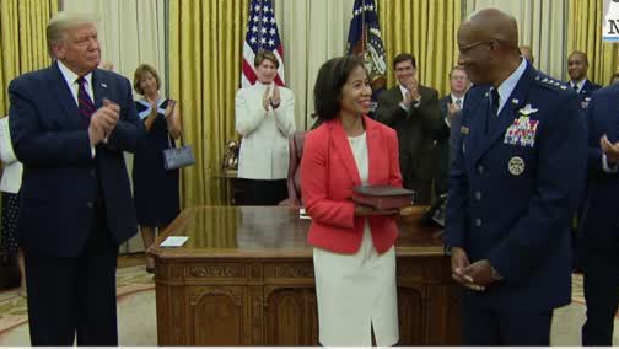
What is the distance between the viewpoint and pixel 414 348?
3122 millimetres

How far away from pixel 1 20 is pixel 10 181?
167 cm

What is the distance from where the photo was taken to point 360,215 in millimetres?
2528

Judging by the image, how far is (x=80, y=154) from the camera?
2.63 metres

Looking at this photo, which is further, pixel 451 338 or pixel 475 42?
pixel 451 338

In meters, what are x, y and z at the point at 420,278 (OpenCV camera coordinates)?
(0.54, 0.51, 3.08)

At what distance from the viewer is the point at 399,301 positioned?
312 cm

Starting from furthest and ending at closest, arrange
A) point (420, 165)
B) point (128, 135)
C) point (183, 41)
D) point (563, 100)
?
point (183, 41)
point (420, 165)
point (128, 135)
point (563, 100)

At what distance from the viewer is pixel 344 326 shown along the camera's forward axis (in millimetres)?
2647

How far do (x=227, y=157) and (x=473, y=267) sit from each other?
14.2ft

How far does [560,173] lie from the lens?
80.8 inches

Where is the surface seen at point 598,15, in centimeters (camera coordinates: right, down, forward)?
(310, -171, 678)

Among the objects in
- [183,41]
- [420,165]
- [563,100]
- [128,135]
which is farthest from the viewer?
[183,41]

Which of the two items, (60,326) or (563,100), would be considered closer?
(563,100)

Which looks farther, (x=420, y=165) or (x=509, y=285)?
(x=420, y=165)

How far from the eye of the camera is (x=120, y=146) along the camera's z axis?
2794mm

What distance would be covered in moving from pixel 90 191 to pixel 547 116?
1862 mm

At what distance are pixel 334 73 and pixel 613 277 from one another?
160 centimetres

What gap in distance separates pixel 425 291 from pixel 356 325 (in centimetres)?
58

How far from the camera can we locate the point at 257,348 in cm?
309

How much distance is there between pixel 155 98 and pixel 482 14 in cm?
430

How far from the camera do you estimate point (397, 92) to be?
4.99 m

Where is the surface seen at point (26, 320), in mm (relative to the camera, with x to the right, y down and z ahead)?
(-2065, 1062, 4608)
